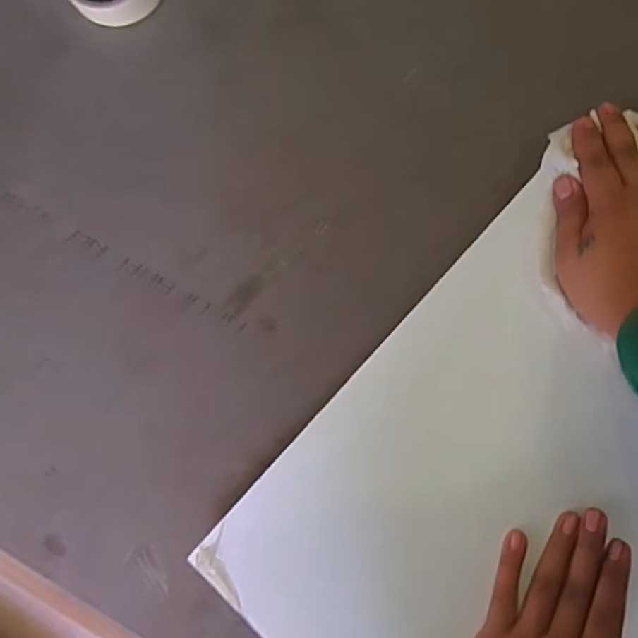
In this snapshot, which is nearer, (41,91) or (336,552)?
(336,552)

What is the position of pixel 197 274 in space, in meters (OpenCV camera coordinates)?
(-0.100, -0.037, 0.455)

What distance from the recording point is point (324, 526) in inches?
16.59

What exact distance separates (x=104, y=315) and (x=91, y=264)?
44 mm

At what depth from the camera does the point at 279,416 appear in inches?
17.38

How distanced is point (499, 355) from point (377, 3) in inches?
12.06

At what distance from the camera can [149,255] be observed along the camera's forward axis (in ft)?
1.503

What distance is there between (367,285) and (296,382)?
9.6cm

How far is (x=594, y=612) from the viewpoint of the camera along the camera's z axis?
0.355 metres

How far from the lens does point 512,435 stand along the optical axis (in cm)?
40.2

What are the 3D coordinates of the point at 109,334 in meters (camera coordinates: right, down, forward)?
(-0.171, 0.012, 0.455)

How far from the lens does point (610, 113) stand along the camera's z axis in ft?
1.308

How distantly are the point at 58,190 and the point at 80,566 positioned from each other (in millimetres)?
306

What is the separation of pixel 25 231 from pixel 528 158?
0.414 m

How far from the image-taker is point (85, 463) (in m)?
0.455

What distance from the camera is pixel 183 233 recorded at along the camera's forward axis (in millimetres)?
461

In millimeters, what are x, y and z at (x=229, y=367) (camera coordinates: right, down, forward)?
(-72, 39, 447)

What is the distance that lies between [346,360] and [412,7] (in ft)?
0.972

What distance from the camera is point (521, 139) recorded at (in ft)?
1.393
